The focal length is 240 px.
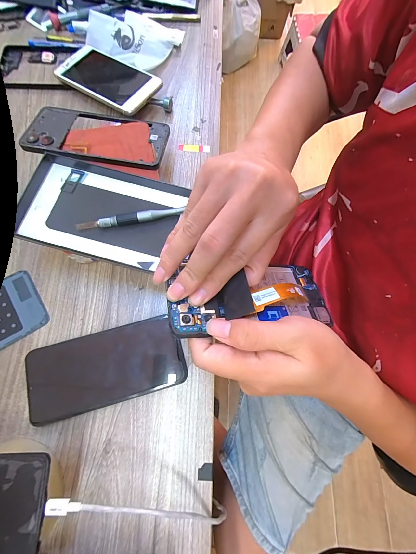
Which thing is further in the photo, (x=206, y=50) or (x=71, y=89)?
(x=206, y=50)

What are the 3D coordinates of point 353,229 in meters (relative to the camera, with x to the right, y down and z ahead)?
(0.151, -0.050, 0.250)

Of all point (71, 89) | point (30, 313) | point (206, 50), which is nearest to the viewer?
point (30, 313)

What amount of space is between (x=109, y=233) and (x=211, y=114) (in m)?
0.252

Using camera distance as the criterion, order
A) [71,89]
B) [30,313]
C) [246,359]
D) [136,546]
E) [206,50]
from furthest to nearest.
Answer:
[206,50] → [71,89] → [30,313] → [136,546] → [246,359]

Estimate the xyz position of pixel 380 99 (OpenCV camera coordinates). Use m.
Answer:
(0.150, -0.155, 0.210)

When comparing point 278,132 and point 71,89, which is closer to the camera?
point 278,132

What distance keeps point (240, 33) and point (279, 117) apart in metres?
1.553

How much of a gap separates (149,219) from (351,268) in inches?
8.80

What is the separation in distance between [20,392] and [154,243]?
0.693 feet

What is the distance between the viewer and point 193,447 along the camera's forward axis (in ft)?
0.813

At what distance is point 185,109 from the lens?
0.367 m

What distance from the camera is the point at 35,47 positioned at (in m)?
0.379

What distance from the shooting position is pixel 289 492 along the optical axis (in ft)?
1.273

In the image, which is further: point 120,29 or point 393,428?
point 120,29

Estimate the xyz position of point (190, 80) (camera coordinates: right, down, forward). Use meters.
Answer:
(-0.028, -0.313, 0.384)

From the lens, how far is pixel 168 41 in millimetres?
386

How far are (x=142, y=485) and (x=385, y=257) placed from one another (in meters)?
0.319

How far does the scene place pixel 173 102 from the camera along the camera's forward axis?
0.369 meters

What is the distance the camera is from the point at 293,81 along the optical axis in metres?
0.283

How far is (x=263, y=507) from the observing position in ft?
1.285

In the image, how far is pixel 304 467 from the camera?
1.268 ft

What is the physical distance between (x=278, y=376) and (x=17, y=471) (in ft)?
0.707
